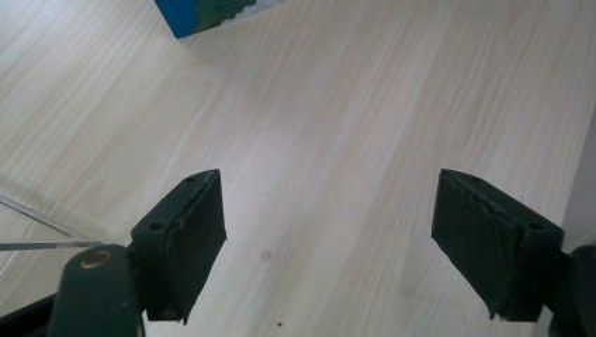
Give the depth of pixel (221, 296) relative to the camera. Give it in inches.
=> 6.7in
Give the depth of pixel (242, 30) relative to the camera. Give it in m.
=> 0.209m
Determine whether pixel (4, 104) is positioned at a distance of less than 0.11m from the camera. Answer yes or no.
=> No
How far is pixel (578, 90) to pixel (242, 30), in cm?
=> 23.3cm
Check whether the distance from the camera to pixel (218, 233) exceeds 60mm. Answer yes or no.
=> Yes
